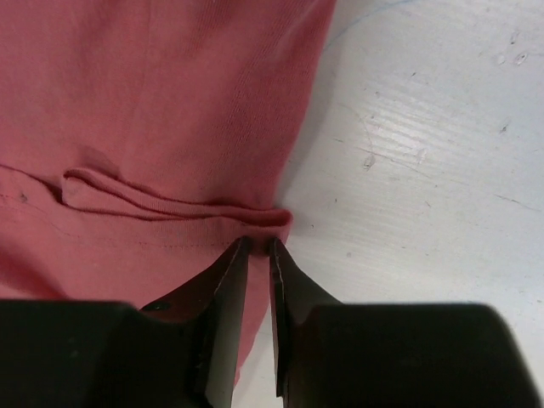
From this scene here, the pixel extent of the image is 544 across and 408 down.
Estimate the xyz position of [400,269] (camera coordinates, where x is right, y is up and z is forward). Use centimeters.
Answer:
(6.2, -2.9, 16.0)

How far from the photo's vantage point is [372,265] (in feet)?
0.529

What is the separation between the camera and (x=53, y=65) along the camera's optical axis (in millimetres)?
115

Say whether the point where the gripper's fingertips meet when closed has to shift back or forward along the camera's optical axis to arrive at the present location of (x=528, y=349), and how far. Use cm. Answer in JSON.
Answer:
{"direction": "forward", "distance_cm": 2.8}

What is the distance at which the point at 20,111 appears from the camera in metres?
0.129

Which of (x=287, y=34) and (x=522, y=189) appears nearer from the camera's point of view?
(x=287, y=34)

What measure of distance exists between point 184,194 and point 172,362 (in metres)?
0.094

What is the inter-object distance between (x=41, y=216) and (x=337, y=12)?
6.02 inches

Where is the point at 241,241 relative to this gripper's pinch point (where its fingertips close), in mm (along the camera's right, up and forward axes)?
(-6, 3, -9)

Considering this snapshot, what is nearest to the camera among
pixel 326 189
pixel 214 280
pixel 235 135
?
pixel 214 280

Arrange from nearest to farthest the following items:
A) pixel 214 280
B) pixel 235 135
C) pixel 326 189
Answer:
1. pixel 214 280
2. pixel 235 135
3. pixel 326 189

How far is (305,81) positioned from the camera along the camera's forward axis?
10.9cm

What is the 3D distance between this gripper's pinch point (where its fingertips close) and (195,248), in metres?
0.029

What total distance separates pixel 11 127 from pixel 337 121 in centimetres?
13.2

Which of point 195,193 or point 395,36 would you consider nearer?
point 395,36

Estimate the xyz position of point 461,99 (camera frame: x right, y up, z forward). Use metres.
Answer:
(0.064, 0.037, 0.112)

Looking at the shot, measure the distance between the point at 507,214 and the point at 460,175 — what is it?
2.8cm

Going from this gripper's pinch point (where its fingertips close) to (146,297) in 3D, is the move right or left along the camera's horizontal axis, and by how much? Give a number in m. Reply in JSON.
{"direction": "left", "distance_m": 0.060}

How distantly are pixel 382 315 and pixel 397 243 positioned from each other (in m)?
0.125

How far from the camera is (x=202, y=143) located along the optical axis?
119 mm

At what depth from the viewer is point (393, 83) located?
0.113 metres

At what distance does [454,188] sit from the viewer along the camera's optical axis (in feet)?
0.430

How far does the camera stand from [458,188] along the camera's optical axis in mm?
131

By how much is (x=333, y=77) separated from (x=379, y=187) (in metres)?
0.048

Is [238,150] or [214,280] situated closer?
[214,280]

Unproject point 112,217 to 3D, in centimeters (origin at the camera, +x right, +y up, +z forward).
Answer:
(-7.0, -0.3, 14.4)

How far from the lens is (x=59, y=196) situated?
0.484ft
